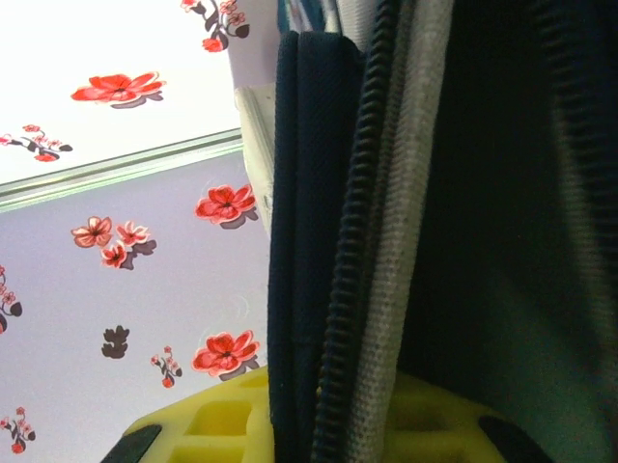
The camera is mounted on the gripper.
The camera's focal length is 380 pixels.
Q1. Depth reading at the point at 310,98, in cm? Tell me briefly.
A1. Roughly 7.0 cm.

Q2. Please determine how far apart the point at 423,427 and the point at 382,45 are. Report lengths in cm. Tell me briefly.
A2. Straight line: 6.9 cm.

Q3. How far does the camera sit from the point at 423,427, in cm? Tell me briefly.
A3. Roughly 7.1 cm.

